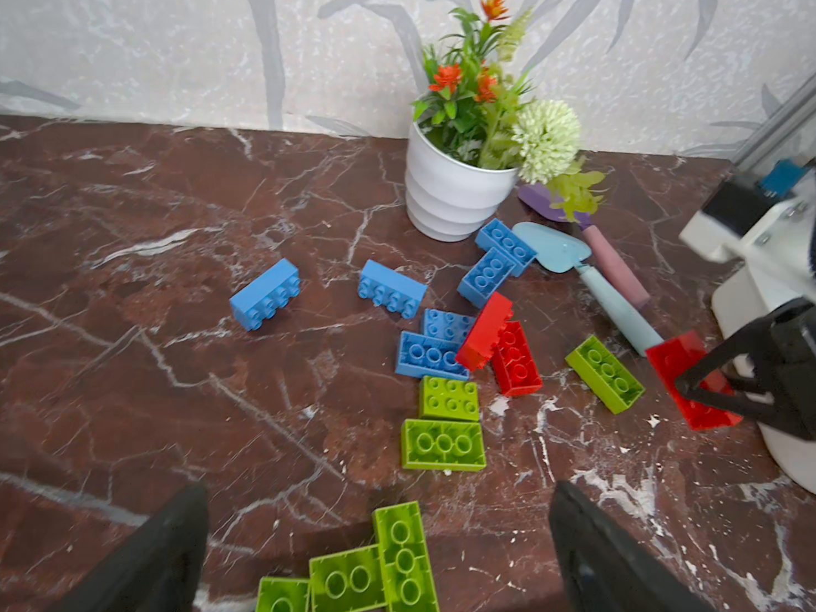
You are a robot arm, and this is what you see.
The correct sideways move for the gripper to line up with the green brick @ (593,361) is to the right.
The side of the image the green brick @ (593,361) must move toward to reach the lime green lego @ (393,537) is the left.
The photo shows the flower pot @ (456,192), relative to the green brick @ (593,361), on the left.
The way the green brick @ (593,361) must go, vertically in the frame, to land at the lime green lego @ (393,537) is down.
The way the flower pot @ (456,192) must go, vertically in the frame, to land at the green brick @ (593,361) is down.
